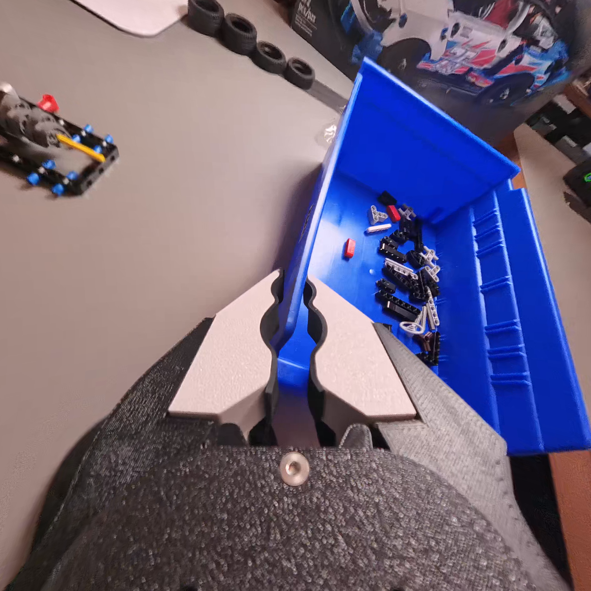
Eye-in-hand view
Query: Determine whether the blue bin at 416,153 is positioned at a distance of less than 390 mm from the camera.
Result: yes
Query: Determine whether the spot at 435,299 is positioned at a distance of less than 370 mm from the camera.
Result: yes
Query: Determine whether the spot at 4,86 is positioned at a distance of less than 400 mm from the camera.
Result: yes
Query: Determine whether the spot at 558,242 is positioned at a distance of less than 700 mm from the camera.
Result: yes
Query: Determine whether the spot at 504,143 is positioned at a distance of less than 330 mm from the camera.
Result: no
Query: Determine whether the spot at 402,577 is positioned at a distance of less than 80 mm from the camera.
Result: yes
Query: Camera-to-spot at 496,140 range?
Result: about 386 mm
